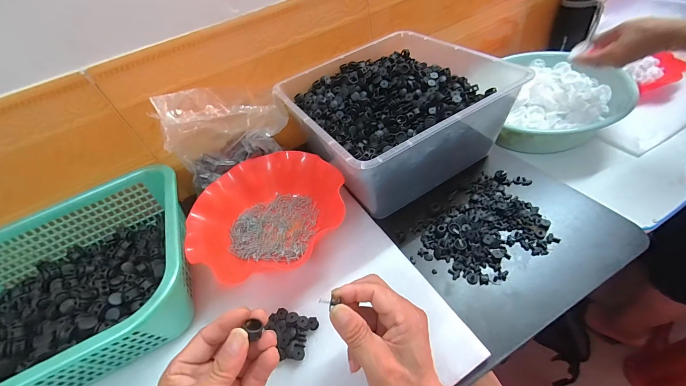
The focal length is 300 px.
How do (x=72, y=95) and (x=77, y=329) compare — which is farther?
(x=72, y=95)

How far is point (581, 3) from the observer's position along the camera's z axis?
2.358ft

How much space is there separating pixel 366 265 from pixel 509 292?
0.18 metres

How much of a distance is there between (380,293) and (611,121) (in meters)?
0.60

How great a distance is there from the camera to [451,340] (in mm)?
315

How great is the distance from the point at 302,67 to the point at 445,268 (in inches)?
16.53

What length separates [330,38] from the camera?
539 mm

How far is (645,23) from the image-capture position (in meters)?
0.44

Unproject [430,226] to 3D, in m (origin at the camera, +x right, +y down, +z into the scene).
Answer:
(0.127, 0.048, 0.429)

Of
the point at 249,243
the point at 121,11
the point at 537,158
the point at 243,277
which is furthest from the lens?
the point at 121,11

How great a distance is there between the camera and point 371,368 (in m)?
0.24

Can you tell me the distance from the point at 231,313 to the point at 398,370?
14.3cm

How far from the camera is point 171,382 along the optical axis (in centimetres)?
22.9

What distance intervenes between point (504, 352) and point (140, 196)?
568 mm

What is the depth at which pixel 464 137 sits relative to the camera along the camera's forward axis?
0.42m

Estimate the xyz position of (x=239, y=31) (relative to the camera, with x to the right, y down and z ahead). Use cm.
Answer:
(-16.4, -25.6, 46.8)

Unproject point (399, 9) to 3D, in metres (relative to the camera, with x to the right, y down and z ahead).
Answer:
(0.109, -0.359, 0.577)

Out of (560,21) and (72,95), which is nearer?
(72,95)

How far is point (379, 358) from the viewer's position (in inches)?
9.32

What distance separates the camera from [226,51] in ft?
1.55

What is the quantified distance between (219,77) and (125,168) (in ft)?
0.76

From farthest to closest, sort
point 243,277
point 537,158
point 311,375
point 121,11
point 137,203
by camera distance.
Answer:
point 121,11 > point 537,158 > point 137,203 > point 243,277 > point 311,375
